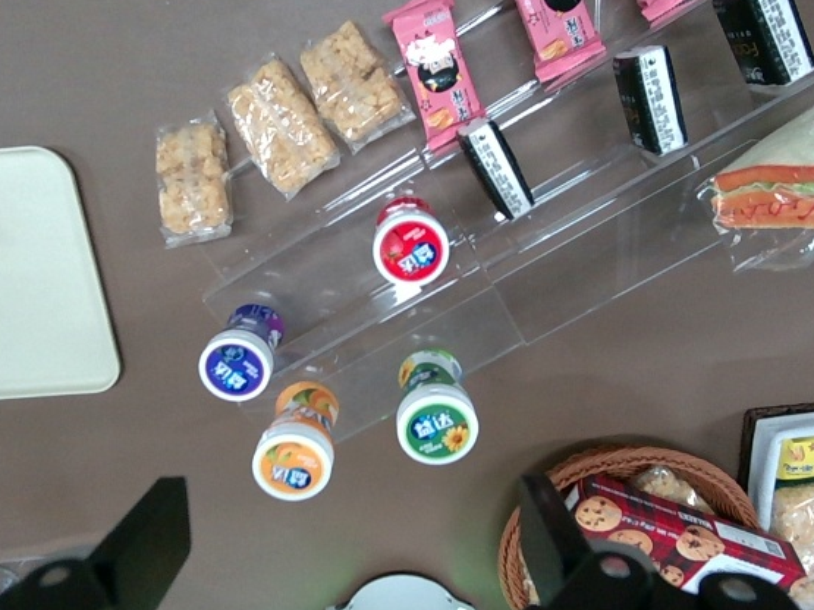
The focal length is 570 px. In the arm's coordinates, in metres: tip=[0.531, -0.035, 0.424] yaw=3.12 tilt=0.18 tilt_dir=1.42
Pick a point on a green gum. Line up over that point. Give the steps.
Green gum: at (437, 418)
Where the gripper would land: (390, 250)
Error right in the image ≈ 0.031 m
Error up in the image ≈ -0.101 m
Image right, in the arm's axes = (cos(yaw), sin(yaw)) = (cos(3.12), sin(3.12)) = (-1.000, 0.022)
Image up, in the arm's axes = (-sin(yaw), cos(yaw)) = (-0.022, -1.000)
Move = error right * image right + error up * image up = 0.031 * (-1.000, 0.022) + (-0.101) * (-0.022, -1.000) = (-0.029, 0.102) m
Target = tip + move = (0.531, -0.035) + (-0.029, 0.102) = (0.502, 0.067) m
Distance to move = sqrt((-0.029)^2 + 0.102^2) = 0.106 m
Lined up already (within 0.02 m)? 0.106 >= 0.02, so no
